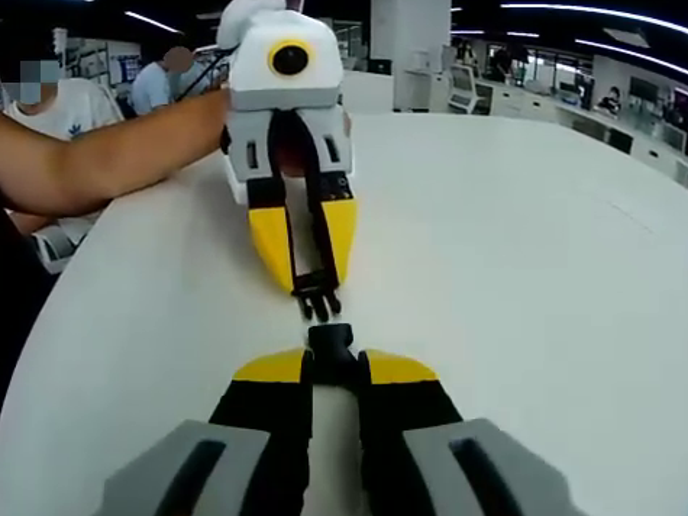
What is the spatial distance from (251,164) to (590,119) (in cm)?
308.9

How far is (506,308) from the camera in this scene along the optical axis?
0.537 ft

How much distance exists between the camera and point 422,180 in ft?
1.051

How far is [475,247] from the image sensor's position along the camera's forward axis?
0.216 m

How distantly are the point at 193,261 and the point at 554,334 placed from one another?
0.232m

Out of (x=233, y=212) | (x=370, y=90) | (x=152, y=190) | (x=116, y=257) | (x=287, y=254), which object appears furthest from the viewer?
(x=370, y=90)

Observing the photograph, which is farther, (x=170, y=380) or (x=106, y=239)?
(x=106, y=239)

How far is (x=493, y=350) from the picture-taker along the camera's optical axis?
5.50 inches

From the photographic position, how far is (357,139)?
17.66 inches

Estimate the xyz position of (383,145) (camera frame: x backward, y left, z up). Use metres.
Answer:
(-0.428, -0.058, 0.164)

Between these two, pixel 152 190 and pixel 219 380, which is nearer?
pixel 219 380

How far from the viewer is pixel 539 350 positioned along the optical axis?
0.447ft

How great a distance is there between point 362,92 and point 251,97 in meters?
2.039

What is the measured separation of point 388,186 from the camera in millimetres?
301

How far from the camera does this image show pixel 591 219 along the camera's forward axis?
0.259 m

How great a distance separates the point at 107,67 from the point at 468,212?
6.703 m

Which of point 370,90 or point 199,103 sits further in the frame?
point 370,90

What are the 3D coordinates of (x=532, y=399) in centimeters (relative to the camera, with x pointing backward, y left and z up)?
(-11.3, -8.7, -6.8)

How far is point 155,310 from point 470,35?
20.850 ft

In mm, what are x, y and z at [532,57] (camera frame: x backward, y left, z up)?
(-3698, -3312, 3312)

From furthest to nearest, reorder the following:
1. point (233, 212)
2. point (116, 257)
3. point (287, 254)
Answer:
point (233, 212)
point (116, 257)
point (287, 254)

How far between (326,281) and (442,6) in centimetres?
519.8

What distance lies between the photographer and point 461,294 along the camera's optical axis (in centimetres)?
17.4
